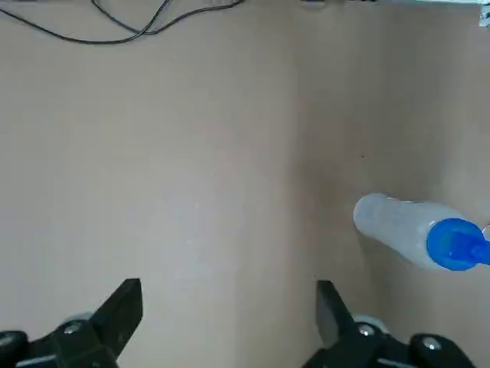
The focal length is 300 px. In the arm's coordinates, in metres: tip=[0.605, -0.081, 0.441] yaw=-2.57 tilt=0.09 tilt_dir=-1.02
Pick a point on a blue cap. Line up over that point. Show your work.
Blue cap: at (458, 247)
Spot straight below the gripper: (245, 206)
Error right in the picture ≈ 0.253 m
Error up in the picture ≈ -0.025 m
Picture right, in the arm's axes = (cos(yaw), sin(yaw)) = (cos(-2.57), sin(-2.57)) = (-0.841, -0.541)
Picture up, in the arm's axes = (-sin(yaw), cos(yaw)) = (0.541, -0.841)
Move = error right × picture right + error up × picture up = 0.253 × (-0.841, -0.541) + (-0.025) × (0.541, -0.841) = (-0.226, -0.116) m
Target = tip + move = (0.605, -0.081) + (-0.226, -0.116) = (0.379, -0.197) m
Distance to move = √((-0.226)² + (-0.116)²) = 0.254 m
Lined up before the move (within 0.02 m)? 0.254 ≥ 0.02, so no
